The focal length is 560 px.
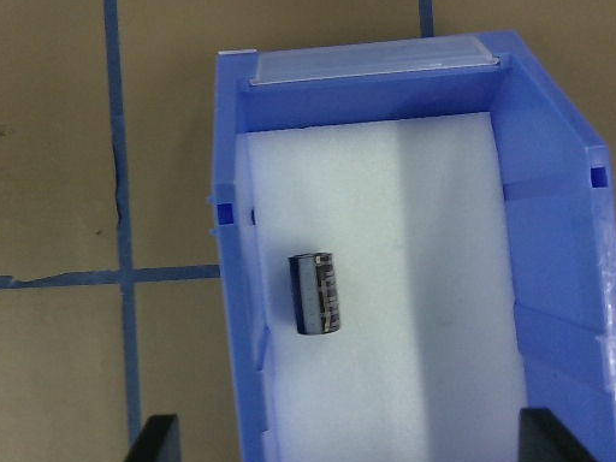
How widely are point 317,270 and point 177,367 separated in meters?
0.128

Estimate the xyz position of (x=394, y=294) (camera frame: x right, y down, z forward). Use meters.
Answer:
(0.062, 0.046, 0.404)

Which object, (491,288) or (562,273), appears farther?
(491,288)

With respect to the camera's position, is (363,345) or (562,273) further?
(363,345)

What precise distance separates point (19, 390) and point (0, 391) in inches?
0.55

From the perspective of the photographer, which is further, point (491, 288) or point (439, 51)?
point (491, 288)

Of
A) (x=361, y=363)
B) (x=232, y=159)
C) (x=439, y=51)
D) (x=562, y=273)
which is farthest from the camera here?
(x=361, y=363)

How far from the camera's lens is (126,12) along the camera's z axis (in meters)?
0.411

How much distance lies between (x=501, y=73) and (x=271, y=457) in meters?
0.284

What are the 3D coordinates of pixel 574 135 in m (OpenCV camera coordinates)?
(0.151, -0.054, 0.312)

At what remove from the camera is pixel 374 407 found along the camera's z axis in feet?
1.320

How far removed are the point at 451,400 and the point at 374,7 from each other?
296 millimetres

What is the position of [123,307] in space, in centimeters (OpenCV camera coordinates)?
(-13.6, 5.6, 41.3)

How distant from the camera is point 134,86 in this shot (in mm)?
412

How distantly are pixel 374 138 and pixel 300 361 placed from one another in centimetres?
17.0

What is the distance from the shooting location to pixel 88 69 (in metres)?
0.411

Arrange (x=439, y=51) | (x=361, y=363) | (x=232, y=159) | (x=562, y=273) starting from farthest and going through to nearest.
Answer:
(x=361, y=363)
(x=439, y=51)
(x=562, y=273)
(x=232, y=159)

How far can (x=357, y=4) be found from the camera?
41.5cm

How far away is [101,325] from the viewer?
412mm

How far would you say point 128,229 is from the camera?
41.2 cm

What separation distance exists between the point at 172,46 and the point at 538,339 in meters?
0.335

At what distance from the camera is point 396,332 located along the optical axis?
0.404 metres

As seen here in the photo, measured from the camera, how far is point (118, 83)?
411 millimetres
